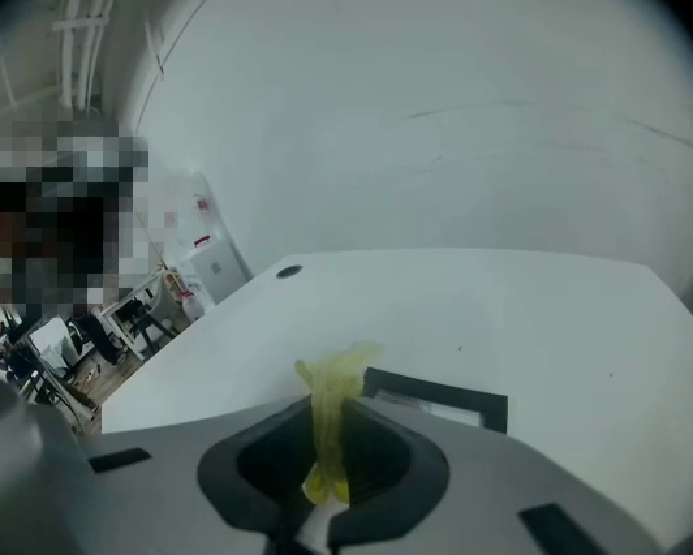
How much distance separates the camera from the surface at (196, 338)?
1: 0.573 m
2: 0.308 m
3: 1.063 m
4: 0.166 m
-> 2
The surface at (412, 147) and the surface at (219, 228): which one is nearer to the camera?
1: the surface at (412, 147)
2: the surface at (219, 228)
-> 1
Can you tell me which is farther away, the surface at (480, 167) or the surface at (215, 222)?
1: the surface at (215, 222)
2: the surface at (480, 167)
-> 1
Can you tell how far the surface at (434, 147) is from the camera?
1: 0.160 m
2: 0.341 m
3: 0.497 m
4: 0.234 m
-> 3
